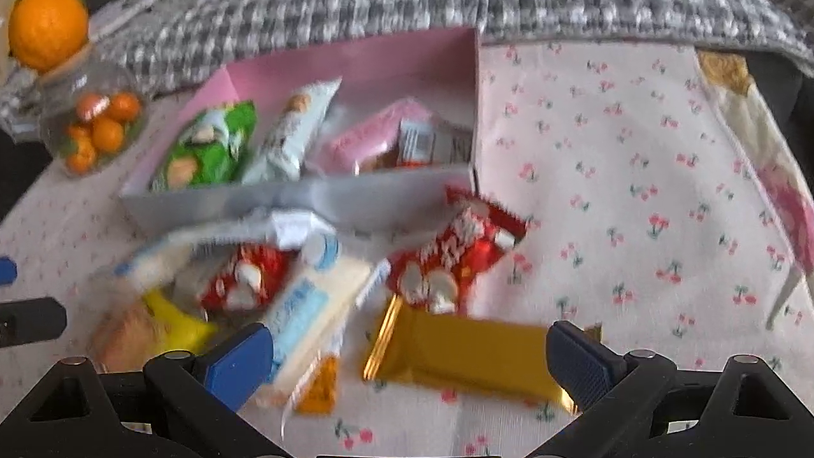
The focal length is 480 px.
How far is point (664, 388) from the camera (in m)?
0.073
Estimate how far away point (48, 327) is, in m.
0.152
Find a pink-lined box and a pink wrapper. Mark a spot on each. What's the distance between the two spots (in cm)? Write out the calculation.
Pink-lined box: at (432, 65), depth ≈ 39.2 cm
Pink wrapper: at (354, 148), depth ≈ 29.6 cm
Difference in the image plane ≈ 10.1 cm
Depth difference = 39.2 − 29.6 = 9.6 cm
Straight-line distance = √(difference in the image plane² + depth difference²) = √(10.1² + 9.6²) = 13.9 cm
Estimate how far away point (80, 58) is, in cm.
38.5
